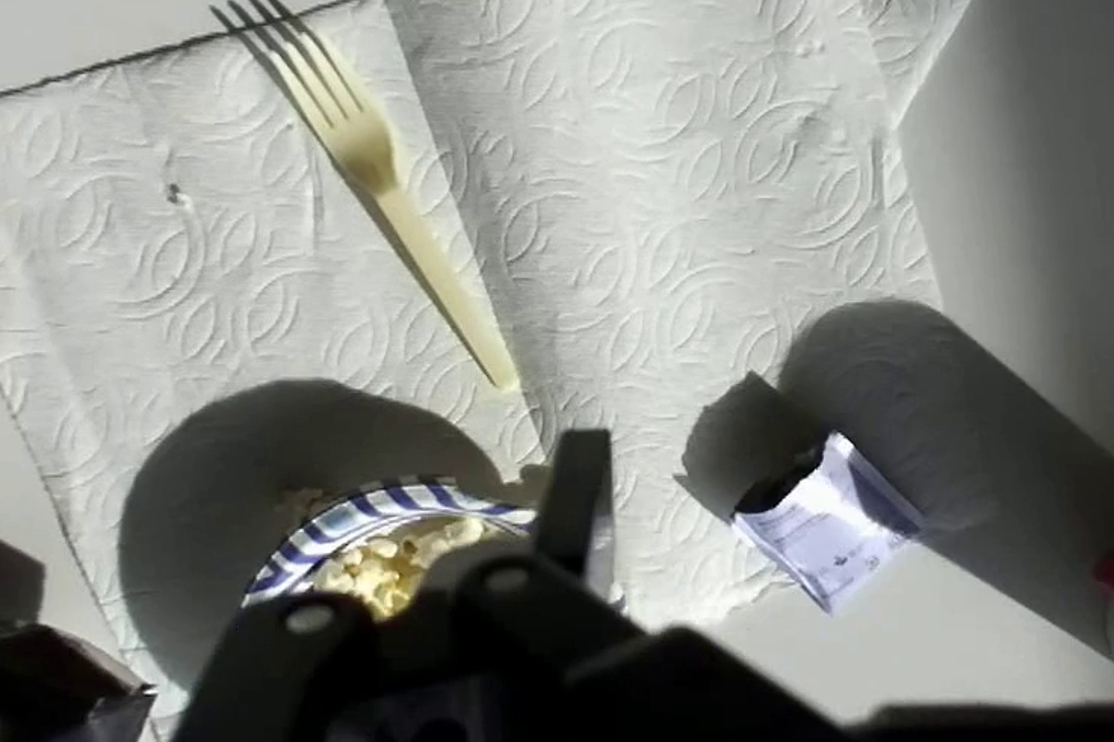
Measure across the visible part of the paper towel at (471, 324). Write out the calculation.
Physical size ≈ 35.4 cm
Opposite edges: (32, 450), (908, 199)
Size in pixels = √((908 - 32)² + (450 - 199)²) = 911 px
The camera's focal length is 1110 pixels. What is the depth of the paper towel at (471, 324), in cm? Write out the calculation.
Depth = focal length · physical size / size in pixels = 1110 · 35.4 / 911 = 43.1 cm
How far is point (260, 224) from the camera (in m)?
0.417
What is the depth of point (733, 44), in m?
0.435
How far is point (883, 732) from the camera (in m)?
0.100
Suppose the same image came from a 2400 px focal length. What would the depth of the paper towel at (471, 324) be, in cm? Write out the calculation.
Depth = focal length · physical size / size in pixels = 2400 · 35.4 / 911 = 93.3 cm
